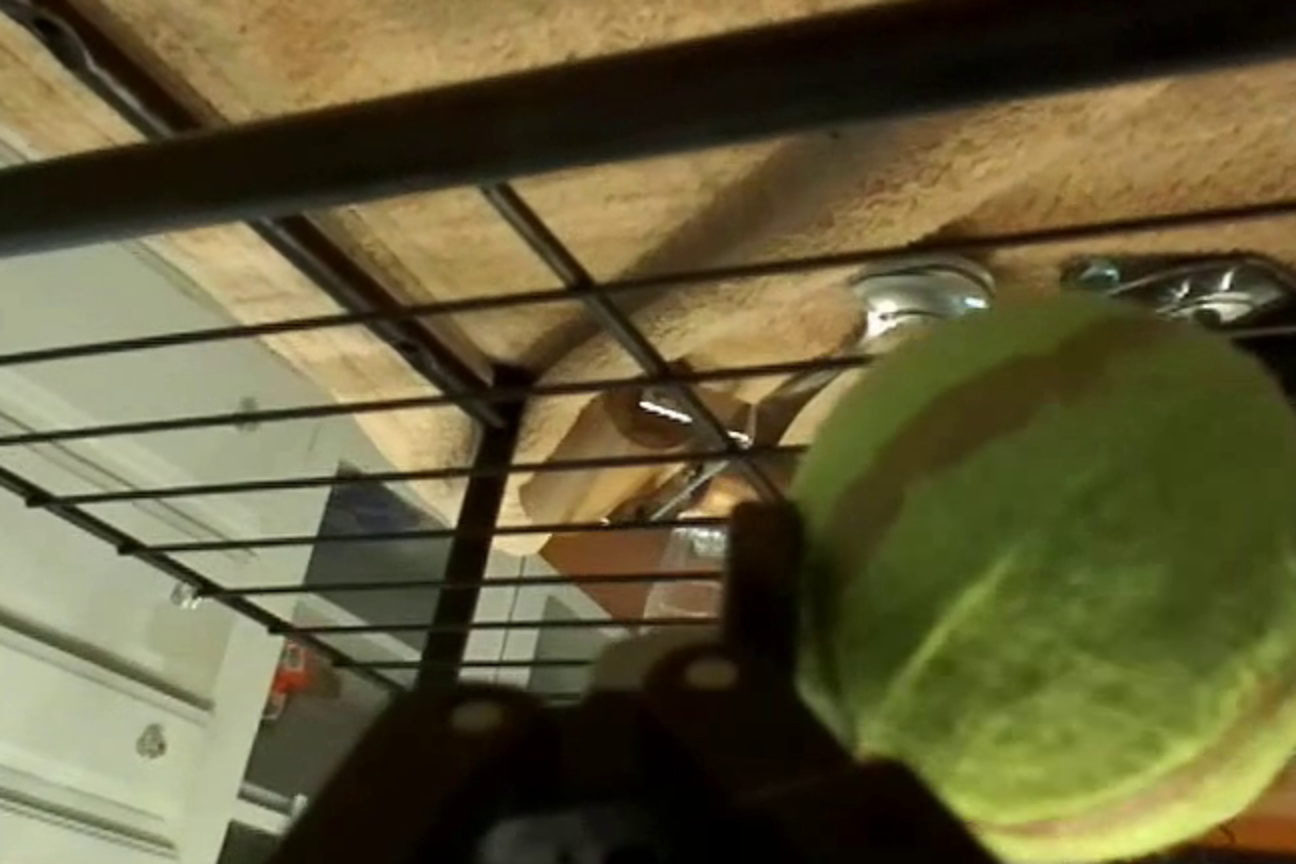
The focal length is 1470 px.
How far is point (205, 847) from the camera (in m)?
1.98
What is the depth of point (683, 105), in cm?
18.8
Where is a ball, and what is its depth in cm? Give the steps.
Location: (1069, 503)
Opposite edges: (1059, 294), (1078, 860)
Span in pixels = √((1078 - 1059)² + (860 - 294)²) = 566 px
Actual span ≈ 6.0 cm
Depth = focal length · actual span / span in pixels = 1470 · 6.0 / 566 = 15.6 cm
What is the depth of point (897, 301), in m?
0.46
